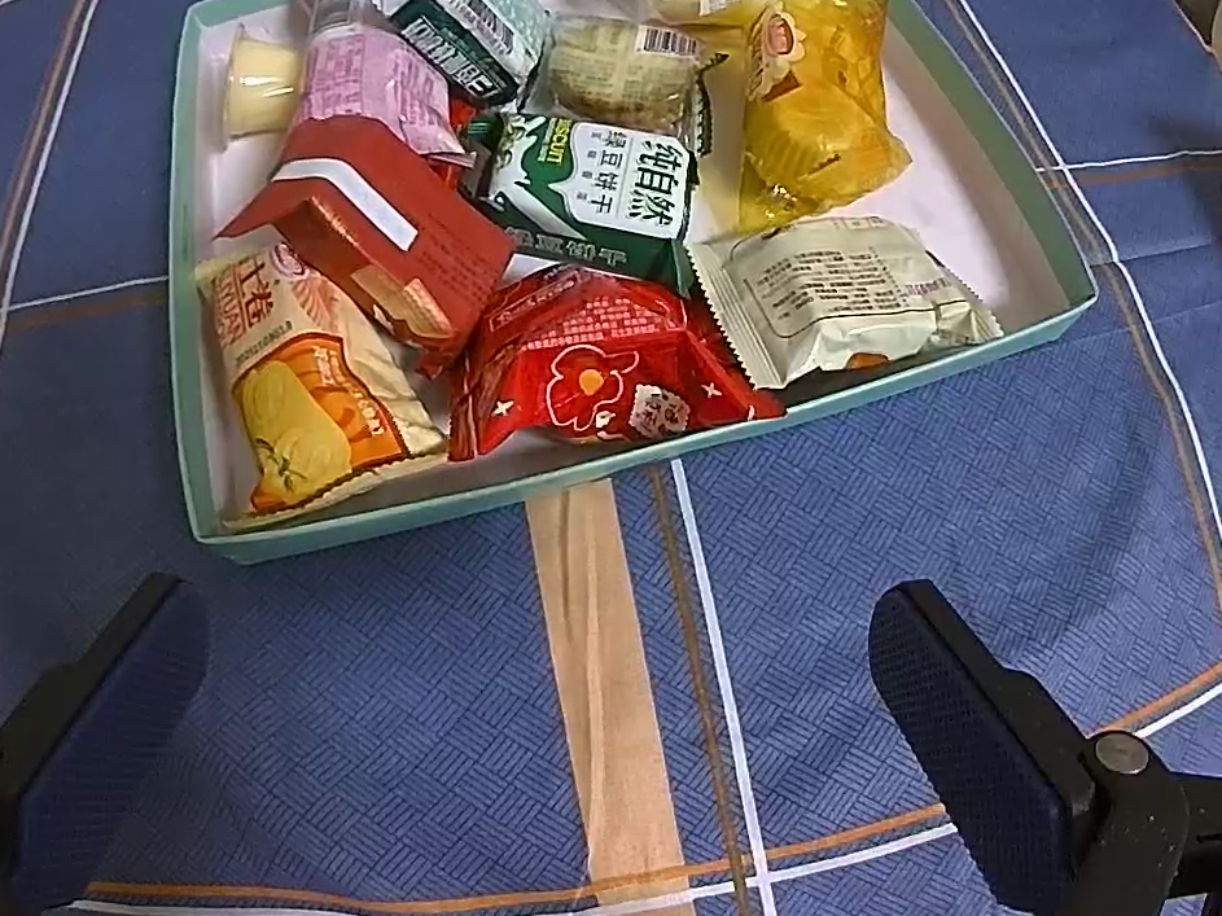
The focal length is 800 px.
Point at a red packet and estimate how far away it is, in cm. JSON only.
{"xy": [357, 202], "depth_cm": 20.7}
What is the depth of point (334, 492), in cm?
20.1
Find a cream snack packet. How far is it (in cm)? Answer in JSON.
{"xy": [810, 296], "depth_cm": 21.7}
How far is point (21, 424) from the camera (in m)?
0.24
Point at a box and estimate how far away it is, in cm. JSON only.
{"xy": [975, 202], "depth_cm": 26.8}
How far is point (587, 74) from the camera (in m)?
0.27
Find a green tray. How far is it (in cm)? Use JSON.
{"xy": [946, 68], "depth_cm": 27.4}
